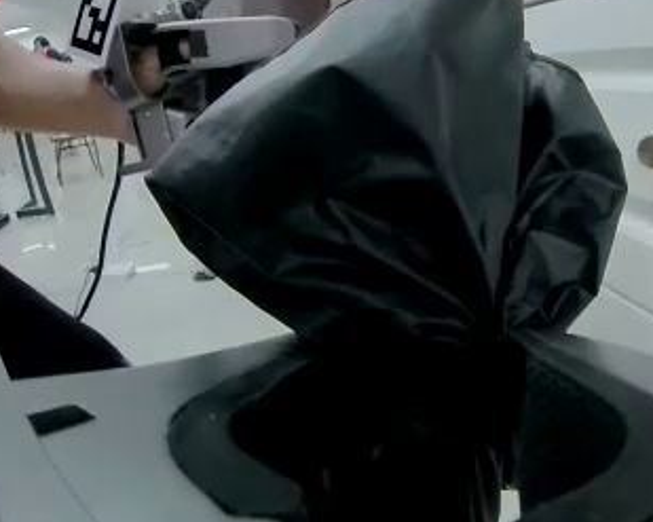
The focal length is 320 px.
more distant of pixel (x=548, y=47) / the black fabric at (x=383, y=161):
pixel (x=548, y=47)
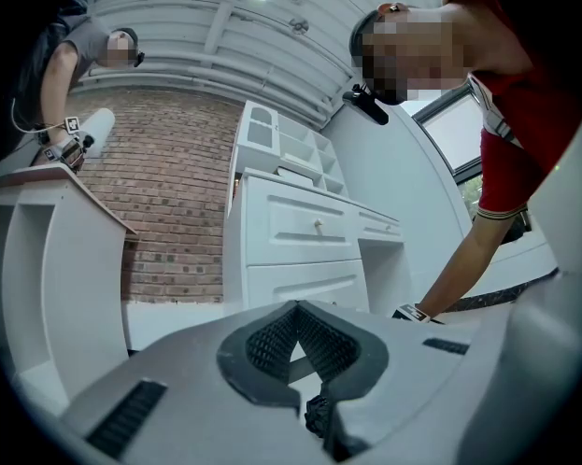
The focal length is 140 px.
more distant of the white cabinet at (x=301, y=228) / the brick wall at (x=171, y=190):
the brick wall
